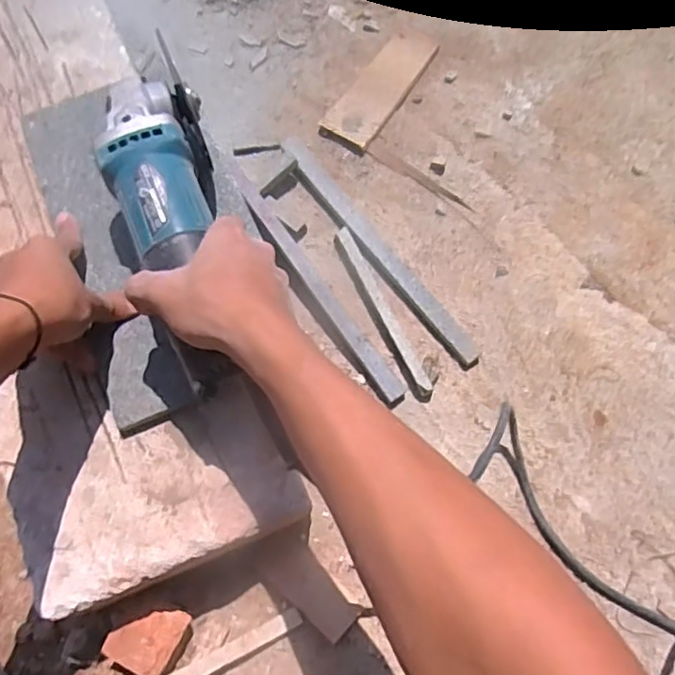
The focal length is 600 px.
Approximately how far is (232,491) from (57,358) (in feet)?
0.558

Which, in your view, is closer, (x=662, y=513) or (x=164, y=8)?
(x=662, y=513)

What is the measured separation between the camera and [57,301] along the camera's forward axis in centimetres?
36.5

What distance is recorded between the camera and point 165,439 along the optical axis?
17.46 inches

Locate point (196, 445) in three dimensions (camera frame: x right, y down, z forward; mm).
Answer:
(-105, 80, 447)

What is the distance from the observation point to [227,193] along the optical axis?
19.62 inches

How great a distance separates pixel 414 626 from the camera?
23.7cm

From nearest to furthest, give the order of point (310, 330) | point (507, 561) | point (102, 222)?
point (507, 561)
point (102, 222)
point (310, 330)

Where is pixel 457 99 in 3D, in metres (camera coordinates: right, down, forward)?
(0.133, -0.263, 0.663)

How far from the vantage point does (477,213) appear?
613 millimetres

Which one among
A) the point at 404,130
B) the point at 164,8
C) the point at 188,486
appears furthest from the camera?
the point at 164,8

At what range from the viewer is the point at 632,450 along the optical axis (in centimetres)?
53.2

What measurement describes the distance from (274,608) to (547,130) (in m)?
0.547

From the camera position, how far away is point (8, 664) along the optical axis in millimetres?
485

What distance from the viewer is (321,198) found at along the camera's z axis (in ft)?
1.998

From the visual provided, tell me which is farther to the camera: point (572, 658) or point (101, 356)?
point (101, 356)

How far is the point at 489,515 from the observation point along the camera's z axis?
24.9cm

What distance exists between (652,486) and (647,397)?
80 millimetres

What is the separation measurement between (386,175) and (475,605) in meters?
0.490

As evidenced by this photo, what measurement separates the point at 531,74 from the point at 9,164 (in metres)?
0.543

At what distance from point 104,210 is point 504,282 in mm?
372

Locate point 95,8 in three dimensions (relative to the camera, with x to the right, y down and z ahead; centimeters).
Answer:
(-23.4, -31.8, 58.1)
